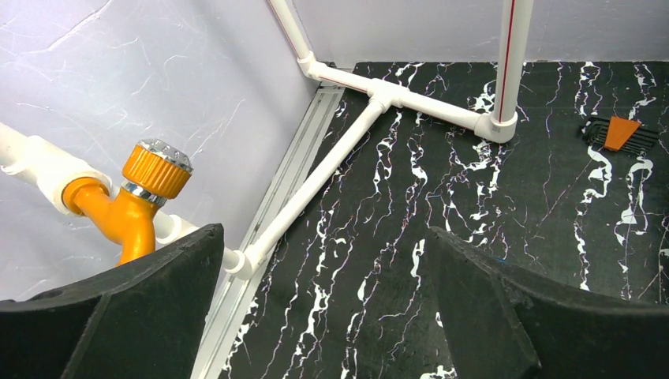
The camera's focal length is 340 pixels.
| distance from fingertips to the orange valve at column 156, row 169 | 12.2cm |
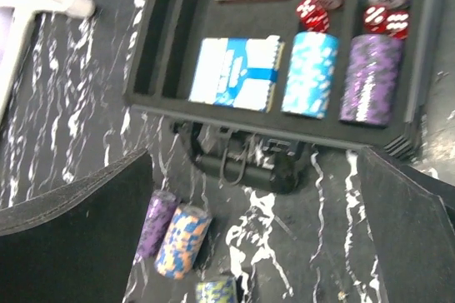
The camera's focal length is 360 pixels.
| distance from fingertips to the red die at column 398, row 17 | 20.0cm |
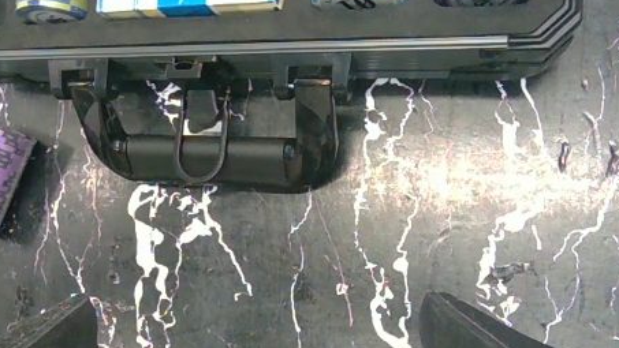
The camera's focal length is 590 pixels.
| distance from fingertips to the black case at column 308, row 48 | 14.8cm |
